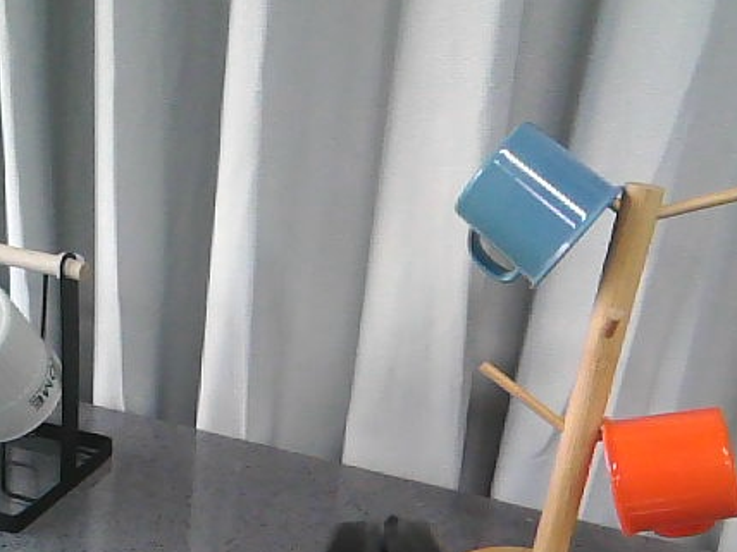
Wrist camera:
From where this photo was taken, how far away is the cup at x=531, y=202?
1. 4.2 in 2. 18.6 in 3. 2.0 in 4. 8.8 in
2. 18.6 in
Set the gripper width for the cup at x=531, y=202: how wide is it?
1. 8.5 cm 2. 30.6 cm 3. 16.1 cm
1. 8.5 cm
